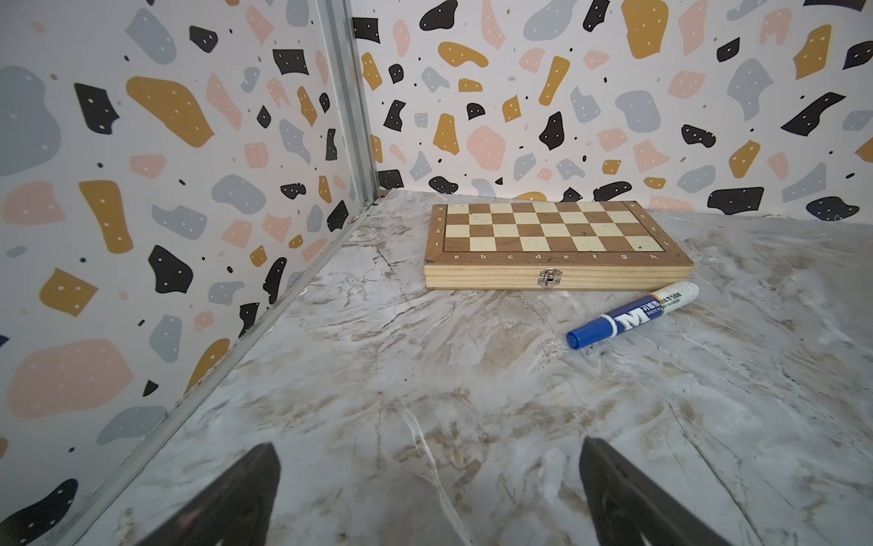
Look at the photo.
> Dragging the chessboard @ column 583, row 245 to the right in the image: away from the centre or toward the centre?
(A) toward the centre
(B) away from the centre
B
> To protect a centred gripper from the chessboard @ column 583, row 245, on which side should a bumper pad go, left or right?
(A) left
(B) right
B
